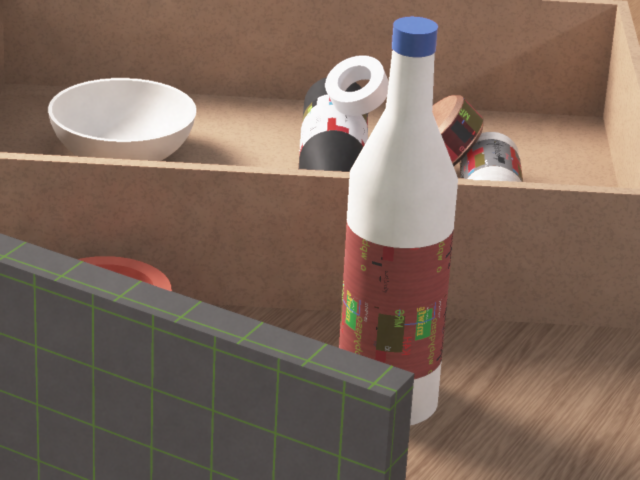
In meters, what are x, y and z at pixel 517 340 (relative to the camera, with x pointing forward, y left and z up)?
(1.597, -0.155, -0.079)

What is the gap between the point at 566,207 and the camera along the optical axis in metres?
1.572

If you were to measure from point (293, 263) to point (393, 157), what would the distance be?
9.29 inches

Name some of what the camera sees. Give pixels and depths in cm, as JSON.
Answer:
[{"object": "bottle", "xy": [402, 226], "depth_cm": 140.1}]

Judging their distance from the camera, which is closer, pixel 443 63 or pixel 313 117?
pixel 313 117

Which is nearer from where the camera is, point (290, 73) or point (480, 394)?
point (480, 394)

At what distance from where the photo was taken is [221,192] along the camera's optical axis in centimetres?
157.4

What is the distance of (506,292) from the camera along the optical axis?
63.38 inches

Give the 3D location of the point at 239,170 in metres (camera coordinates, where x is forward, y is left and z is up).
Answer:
(1.567, 0.062, 0.054)

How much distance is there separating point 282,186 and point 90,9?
43.9 cm

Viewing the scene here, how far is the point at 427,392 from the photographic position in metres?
1.481

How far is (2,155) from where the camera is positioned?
1570 millimetres

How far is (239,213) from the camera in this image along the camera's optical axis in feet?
5.193

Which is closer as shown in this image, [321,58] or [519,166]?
[519,166]

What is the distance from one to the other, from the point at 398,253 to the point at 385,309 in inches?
1.83

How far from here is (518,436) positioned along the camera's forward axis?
4.855ft

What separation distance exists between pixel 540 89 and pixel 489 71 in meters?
0.053

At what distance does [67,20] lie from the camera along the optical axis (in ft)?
6.334
